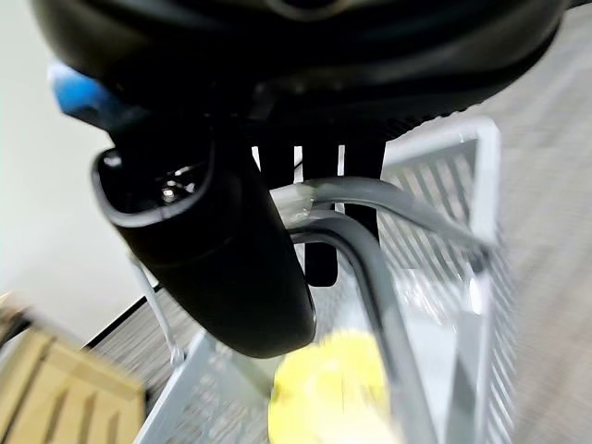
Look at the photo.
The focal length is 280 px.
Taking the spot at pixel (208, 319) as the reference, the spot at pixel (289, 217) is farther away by three centimetres.
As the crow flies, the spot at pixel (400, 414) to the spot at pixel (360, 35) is sixteen centimetres.
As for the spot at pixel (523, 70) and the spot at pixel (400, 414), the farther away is the spot at pixel (400, 414).
